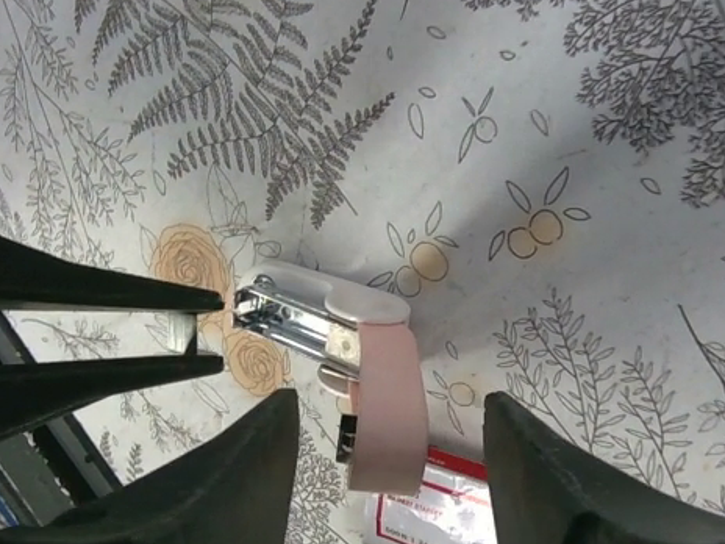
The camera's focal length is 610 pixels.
The range from the camera to the stapler at column 344, row 324 is 0.181 meters.
The stapler at column 344, row 324 is positioned to the gripper's left.
